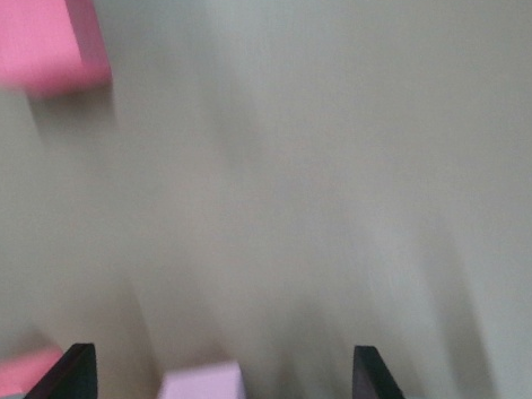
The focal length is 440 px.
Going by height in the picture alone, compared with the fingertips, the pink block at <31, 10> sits higher.
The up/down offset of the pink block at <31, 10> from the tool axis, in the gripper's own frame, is 170 mm up.
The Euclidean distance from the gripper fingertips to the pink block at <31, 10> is 240 mm.
